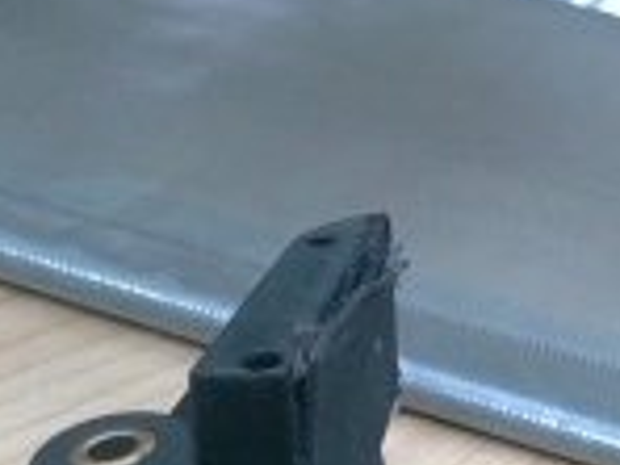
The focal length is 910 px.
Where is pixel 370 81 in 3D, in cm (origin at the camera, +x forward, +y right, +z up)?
(31.7, 2.2, 5.2)

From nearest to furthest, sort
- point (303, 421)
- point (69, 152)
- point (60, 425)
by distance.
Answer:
point (303, 421), point (60, 425), point (69, 152)

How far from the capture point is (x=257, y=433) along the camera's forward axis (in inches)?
2.91

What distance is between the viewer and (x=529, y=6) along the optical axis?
38.6 centimetres

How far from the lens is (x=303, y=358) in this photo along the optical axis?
0.07 m

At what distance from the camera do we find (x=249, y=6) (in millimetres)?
364

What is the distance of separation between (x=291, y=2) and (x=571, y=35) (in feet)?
0.37

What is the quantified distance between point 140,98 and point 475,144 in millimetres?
104

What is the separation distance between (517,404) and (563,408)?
10mm

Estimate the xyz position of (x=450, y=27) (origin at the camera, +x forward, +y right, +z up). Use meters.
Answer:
(0.360, 0.056, 0.082)

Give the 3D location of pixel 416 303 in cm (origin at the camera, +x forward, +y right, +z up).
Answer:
(22.1, 2.6, -1.7)

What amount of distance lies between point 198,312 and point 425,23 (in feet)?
0.64

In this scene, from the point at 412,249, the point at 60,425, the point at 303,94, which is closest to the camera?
the point at 60,425

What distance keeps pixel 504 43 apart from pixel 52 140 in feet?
0.56

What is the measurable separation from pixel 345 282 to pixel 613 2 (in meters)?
0.34

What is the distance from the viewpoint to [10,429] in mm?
192

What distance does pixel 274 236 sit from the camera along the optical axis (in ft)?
0.80

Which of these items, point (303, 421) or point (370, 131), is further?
point (370, 131)

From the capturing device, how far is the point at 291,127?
0.29 m

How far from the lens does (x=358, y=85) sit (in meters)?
0.32

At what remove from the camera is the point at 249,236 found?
0.797ft

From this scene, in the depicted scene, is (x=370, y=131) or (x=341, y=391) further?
(x=370, y=131)

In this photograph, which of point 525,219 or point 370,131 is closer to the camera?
point 525,219
